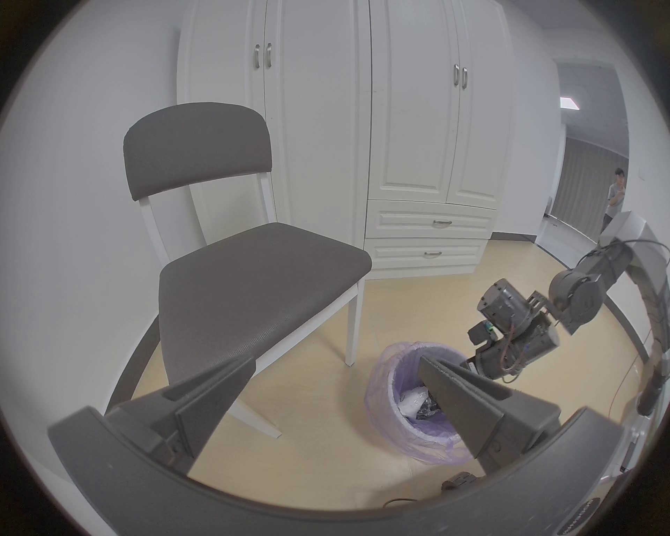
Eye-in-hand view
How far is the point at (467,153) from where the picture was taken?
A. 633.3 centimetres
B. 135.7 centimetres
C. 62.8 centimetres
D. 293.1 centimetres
C

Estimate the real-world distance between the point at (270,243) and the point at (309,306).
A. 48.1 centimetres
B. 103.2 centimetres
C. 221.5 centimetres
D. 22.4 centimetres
D

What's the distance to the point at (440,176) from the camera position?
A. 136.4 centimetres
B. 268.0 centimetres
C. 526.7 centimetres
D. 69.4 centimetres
D

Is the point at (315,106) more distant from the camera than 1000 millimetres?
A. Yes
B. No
B

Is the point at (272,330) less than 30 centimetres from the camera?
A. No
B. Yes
B

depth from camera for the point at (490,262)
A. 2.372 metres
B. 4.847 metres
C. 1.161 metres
C

